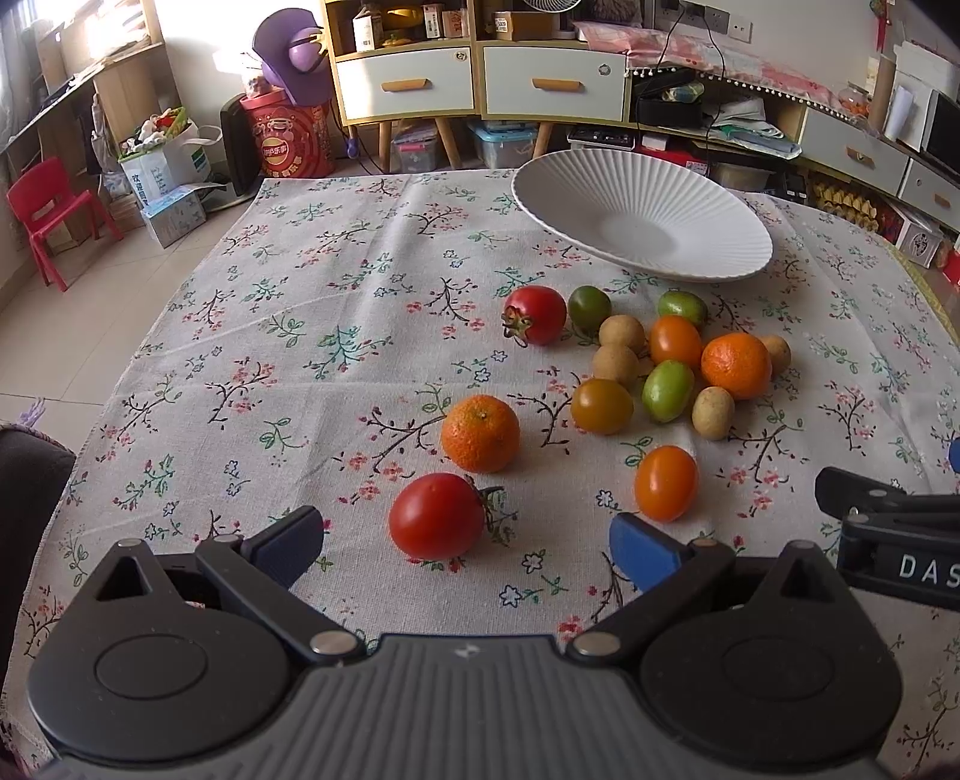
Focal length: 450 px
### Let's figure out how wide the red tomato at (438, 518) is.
39 millimeters

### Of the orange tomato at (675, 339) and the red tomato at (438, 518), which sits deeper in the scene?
the orange tomato

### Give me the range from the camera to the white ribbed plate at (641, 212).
343 millimeters

